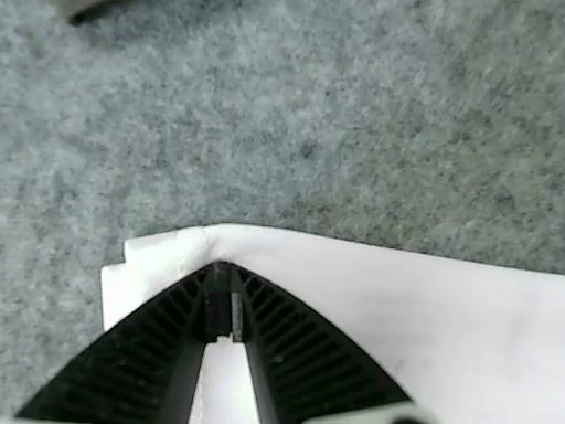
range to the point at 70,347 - 12.4 centimetres
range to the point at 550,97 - 11.9 centimetres
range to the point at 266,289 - 11.2 centimetres
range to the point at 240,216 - 11.9 centimetres
